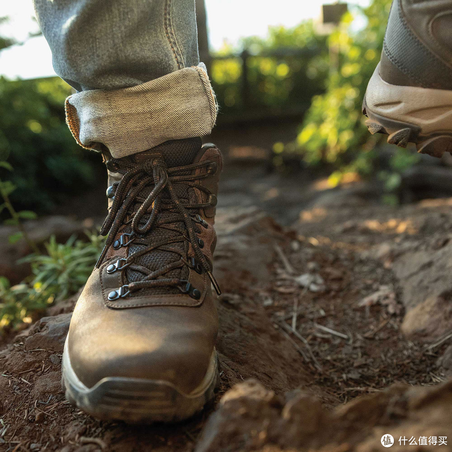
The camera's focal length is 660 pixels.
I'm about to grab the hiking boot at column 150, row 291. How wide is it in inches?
4.1
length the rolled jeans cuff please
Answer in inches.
5.2
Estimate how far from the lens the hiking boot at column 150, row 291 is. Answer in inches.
21.3
